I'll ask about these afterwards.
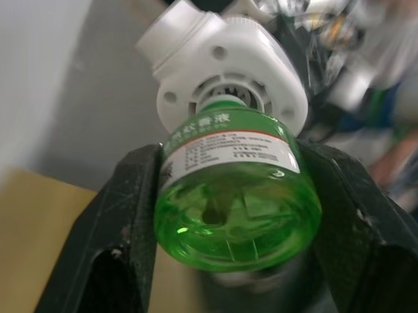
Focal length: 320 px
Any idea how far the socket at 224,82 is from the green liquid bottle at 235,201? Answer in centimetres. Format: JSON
{"answer_cm": 5.5}
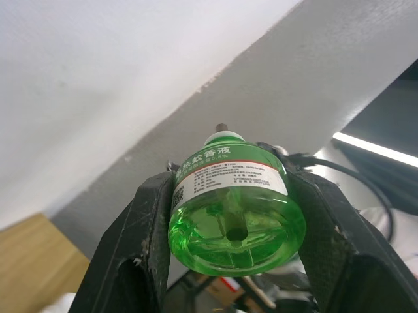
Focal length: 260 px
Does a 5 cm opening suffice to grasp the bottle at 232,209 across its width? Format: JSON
{"answer": true}
